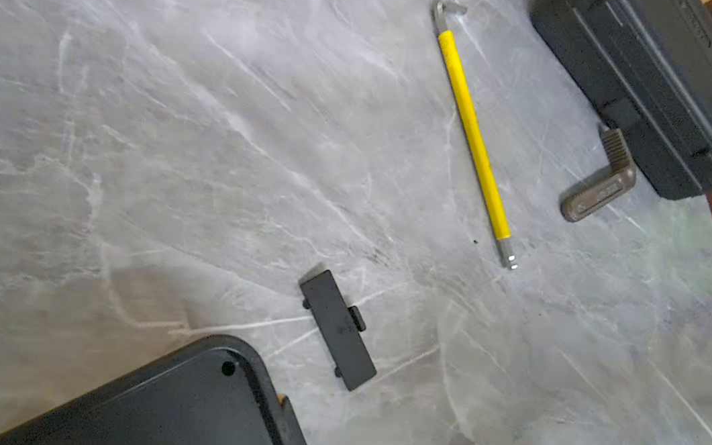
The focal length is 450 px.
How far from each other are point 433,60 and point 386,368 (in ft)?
0.673

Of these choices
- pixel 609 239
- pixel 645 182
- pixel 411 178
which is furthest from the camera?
pixel 645 182

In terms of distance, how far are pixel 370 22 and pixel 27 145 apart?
216mm

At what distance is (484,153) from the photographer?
0.327m

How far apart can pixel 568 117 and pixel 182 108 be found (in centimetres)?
34.3

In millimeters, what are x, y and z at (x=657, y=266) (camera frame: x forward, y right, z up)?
(458, 273, -41)

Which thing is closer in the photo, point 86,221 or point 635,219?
point 86,221

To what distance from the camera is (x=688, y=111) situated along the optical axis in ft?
1.412

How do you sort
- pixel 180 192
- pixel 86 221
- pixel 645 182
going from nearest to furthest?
1. pixel 86 221
2. pixel 180 192
3. pixel 645 182

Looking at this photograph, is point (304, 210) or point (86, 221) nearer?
point (86, 221)

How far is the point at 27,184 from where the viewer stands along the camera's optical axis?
15.8 cm

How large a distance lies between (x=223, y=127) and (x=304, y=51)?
0.074 meters

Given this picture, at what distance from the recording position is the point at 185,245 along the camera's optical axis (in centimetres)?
18.9

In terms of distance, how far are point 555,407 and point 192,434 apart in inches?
10.29

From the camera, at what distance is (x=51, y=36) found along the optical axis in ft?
0.590

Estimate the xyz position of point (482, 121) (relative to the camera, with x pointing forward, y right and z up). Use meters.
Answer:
(0.350, 0.087, 0.066)

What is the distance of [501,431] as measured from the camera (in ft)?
0.907

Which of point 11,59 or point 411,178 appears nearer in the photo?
point 11,59

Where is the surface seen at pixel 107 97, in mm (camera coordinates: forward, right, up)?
(187, -108, 50)

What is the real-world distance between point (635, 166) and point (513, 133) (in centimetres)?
15.1

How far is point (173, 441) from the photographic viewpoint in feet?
0.433

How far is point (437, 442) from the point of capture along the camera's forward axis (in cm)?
24.4

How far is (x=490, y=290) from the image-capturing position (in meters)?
0.306
